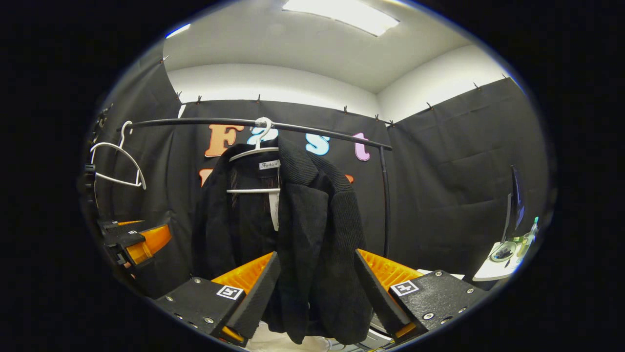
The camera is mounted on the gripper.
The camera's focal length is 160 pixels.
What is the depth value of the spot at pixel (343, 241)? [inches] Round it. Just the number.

9

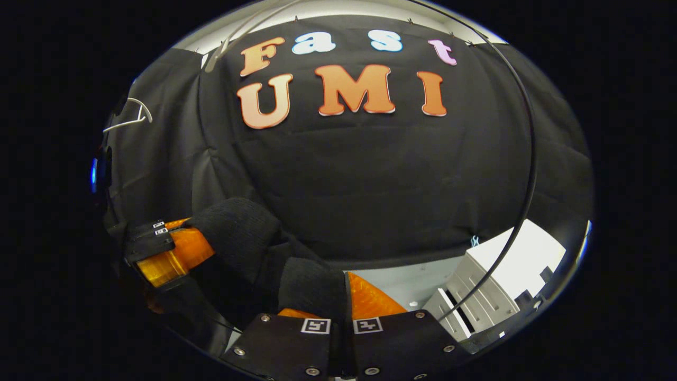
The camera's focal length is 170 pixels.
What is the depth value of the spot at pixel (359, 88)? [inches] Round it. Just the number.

25

